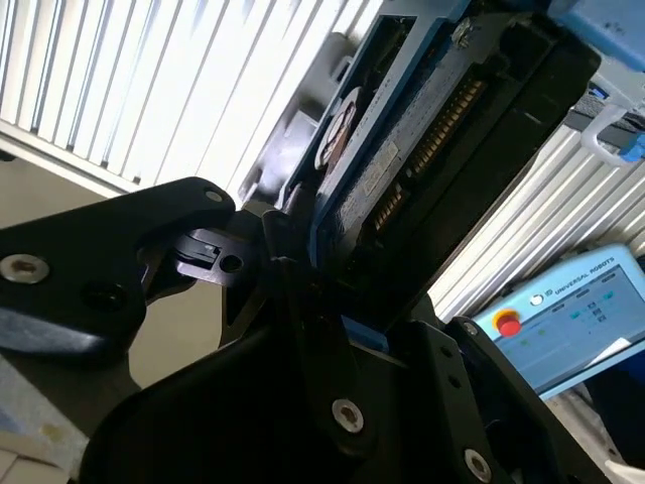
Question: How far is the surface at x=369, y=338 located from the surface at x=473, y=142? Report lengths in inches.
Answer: 2.2

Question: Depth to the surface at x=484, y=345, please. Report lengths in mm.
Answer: 116

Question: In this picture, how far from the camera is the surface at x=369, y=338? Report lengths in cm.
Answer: 10.7

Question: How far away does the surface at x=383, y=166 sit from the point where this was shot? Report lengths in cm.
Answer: 10.7

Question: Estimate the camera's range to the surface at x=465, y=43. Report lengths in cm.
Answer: 9.3

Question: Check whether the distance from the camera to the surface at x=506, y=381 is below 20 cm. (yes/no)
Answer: yes

